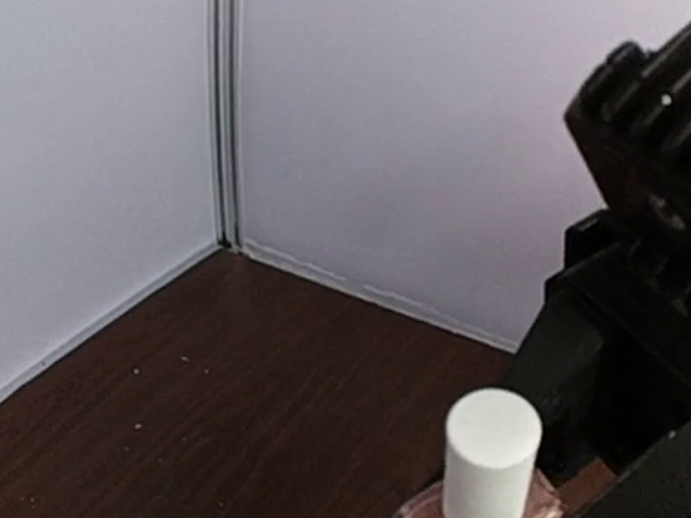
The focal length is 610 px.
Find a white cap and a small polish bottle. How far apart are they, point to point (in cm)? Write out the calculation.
White cap: at (493, 425), depth ≈ 10.0 cm
Small polish bottle: at (493, 507), depth ≈ 10.6 cm
Gap across the image ≈ 1.7 cm
Depth gap = 10.6 − 10.0 = 0.6 cm
Straight-line distance = √(gap across the image² + depth gap²) = √(1.7² + 0.6²) = 1.8 cm
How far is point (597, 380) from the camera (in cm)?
14.8
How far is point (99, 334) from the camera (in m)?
0.685
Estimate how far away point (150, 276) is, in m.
0.796
